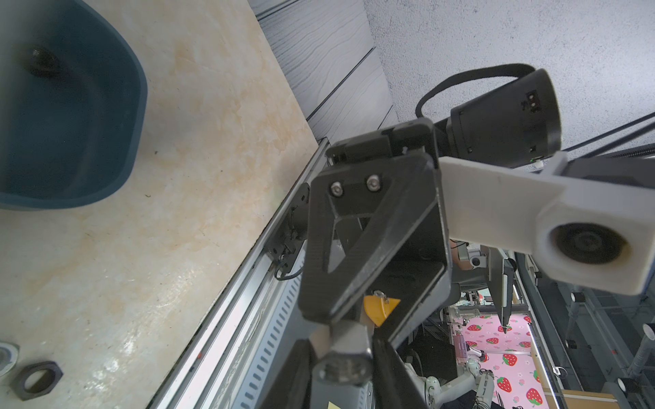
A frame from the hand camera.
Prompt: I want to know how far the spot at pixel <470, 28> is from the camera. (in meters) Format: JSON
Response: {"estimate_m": 0.494}

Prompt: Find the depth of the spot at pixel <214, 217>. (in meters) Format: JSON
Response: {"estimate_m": 0.323}

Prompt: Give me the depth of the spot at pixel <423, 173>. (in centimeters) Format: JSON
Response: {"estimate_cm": 9.8}

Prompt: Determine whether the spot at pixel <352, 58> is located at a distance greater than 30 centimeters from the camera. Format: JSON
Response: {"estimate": true}

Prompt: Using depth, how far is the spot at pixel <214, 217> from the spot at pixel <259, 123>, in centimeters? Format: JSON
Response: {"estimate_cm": 20.3}

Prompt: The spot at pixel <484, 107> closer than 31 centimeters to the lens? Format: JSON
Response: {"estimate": true}

